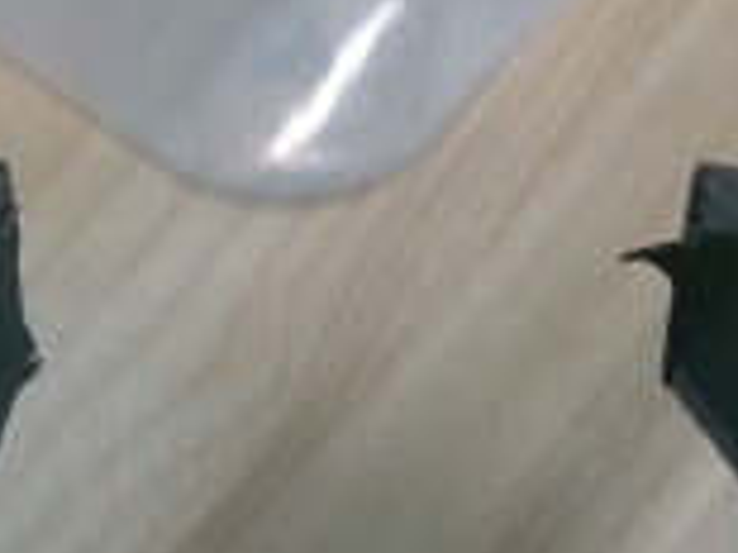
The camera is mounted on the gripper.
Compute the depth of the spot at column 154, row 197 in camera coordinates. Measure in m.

0.151 metres

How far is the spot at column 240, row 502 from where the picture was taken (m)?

0.130 metres

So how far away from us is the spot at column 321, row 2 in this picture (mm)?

168 millimetres

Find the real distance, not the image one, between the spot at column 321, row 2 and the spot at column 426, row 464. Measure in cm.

7.8 centimetres

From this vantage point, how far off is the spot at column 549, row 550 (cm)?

12.8 centimetres

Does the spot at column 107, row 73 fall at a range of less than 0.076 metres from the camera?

No

